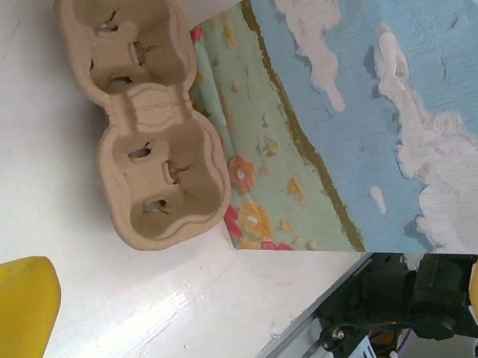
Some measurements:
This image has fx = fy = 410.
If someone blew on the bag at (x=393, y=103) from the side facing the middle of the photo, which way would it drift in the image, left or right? right
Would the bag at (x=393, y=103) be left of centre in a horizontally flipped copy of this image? yes
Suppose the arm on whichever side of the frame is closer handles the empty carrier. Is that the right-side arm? no
